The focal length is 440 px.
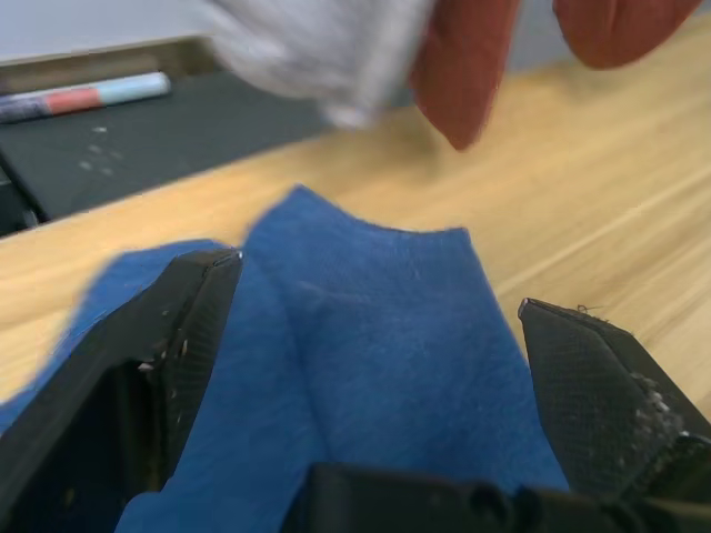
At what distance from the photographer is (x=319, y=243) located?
0.570ft

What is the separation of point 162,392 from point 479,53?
0.464ft

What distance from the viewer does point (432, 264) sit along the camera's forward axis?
16.9cm

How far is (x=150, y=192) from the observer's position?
0.195 meters

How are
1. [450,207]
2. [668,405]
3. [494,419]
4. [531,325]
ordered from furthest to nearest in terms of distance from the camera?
1. [450,207]
2. [494,419]
3. [531,325]
4. [668,405]

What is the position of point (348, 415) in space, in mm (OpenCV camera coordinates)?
(-2, 50, 147)

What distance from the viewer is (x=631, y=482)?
66 millimetres

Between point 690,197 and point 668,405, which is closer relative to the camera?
point 668,405

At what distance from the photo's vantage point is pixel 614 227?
0.654 feet

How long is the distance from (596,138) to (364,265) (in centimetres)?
14.7

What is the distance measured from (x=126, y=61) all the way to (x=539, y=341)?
3.361 feet

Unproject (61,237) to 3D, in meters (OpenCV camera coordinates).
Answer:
(-0.120, -0.011, 0.180)

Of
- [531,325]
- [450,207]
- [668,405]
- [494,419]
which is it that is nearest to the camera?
[668,405]

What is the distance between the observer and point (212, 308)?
83 mm

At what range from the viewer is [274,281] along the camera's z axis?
0.547ft

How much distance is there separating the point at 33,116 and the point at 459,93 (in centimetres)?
99.7

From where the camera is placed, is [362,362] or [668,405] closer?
[668,405]

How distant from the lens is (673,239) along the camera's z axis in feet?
0.654

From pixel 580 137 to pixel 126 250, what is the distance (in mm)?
221

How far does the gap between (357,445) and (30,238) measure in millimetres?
155

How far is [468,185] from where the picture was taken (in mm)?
203

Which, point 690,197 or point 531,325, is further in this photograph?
point 690,197

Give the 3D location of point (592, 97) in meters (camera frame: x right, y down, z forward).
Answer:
(0.130, -0.091, 0.238)
